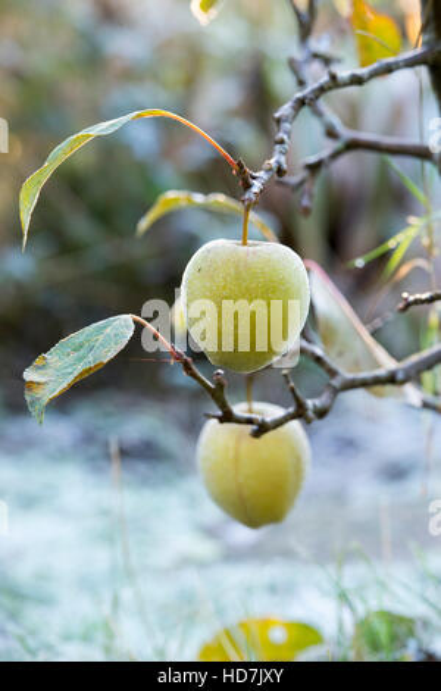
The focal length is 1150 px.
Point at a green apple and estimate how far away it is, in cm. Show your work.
Pixel: (244, 302)
Edges: (240, 371), (250, 241)
Span in the image = sqrt((250 - 240)^2 + (371 - 241)^2) = 130 px
Physical span ≈ 6.5 cm
Distance from the camera = focal length * physical span / span in the image = 1150 * 6.5 / 130 = 57.5 cm
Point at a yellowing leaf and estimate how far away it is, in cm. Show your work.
Pixel: (78, 143)
Edges: (21, 188), (180, 115)
Span in the image = sqrt((180 - 21)^2 + (188 - 115)^2) = 175 px
Physical span ≈ 8.2 cm
Distance from the camera = focal length * physical span / span in the image = 1150 * 8.2 / 175 = 53.9 cm
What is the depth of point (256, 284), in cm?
57.1
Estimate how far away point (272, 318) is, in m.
0.58
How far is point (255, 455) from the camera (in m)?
0.75
